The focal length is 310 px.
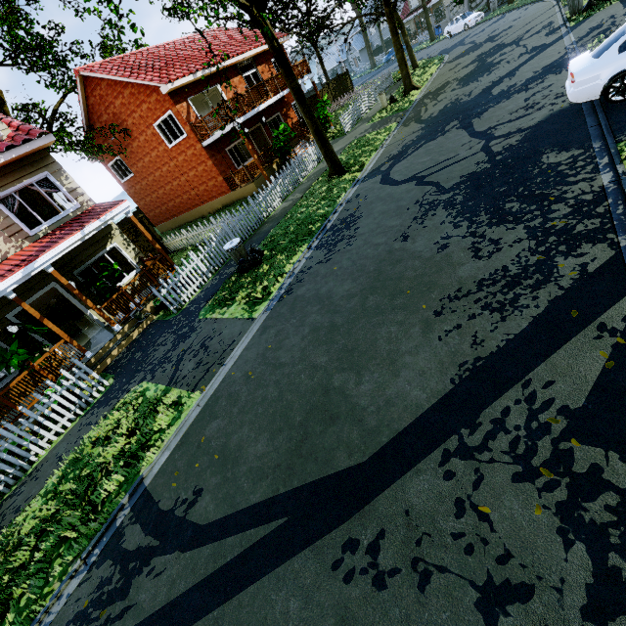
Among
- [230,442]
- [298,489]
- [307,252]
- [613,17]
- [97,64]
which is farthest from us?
[97,64]

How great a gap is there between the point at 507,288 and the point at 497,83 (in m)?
13.3

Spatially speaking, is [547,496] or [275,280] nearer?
[547,496]

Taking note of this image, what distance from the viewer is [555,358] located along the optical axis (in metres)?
3.75

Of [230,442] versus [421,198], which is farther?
[421,198]

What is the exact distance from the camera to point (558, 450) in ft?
10.1

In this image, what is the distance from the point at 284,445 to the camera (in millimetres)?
4695

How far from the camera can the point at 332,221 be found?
10.6 metres

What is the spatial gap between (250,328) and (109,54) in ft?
89.8

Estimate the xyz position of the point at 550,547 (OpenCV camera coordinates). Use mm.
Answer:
(1995, 1970, 2633)

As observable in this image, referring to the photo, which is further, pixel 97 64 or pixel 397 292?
pixel 97 64

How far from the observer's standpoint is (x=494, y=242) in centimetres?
583

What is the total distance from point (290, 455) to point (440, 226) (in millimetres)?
5759

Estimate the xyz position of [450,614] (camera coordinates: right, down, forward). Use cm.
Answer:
(115, 253, 262)

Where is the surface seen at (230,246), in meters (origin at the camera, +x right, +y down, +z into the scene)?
(-2.70, -2.16, 10.24)

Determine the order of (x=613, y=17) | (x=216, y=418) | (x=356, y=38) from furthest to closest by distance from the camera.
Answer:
(x=356, y=38) > (x=613, y=17) > (x=216, y=418)

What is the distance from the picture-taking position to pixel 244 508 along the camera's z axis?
4.25 m

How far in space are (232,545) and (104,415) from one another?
227 inches

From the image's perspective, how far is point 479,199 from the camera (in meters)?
7.17

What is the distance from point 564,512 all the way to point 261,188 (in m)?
19.4

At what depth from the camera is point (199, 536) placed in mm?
4258

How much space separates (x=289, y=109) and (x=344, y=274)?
22647 millimetres

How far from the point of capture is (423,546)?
3.04 metres
